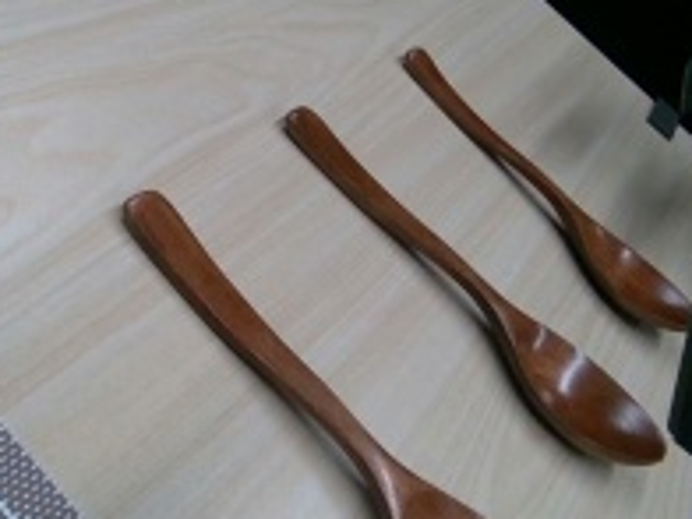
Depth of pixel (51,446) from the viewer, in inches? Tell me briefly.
Seen from the camera, pixel (51,446) lies at a depth of 7.0 in.

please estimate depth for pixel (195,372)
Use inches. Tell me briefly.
Looking through the camera, pixel (195,372) is about 8.4 in away.

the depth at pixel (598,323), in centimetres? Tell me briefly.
Pixel (598,323) sits 34.8 cm from the camera.

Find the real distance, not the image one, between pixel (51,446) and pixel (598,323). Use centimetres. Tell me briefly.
The estimated distance from pixel (598,323) to pixel (51,446) is 24.7 cm.

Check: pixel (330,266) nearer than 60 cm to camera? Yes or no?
Yes

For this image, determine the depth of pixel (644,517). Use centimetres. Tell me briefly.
In camera coordinates, pixel (644,517) has a depth of 29.0 cm.

